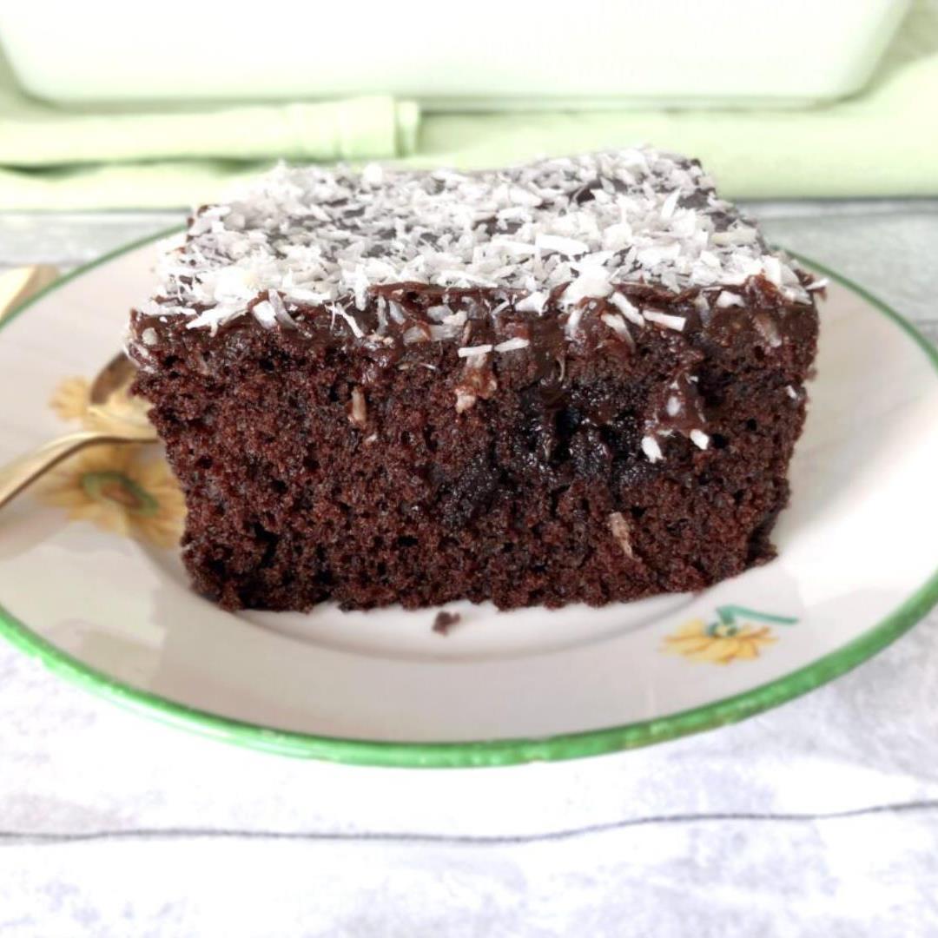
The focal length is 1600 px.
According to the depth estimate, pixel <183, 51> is 0.270 meters from the camera.
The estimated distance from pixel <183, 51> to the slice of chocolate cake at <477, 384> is 0.118 meters.
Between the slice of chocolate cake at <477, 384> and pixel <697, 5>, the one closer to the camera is the slice of chocolate cake at <477, 384>.
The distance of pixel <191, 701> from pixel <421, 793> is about 0.027 meters.
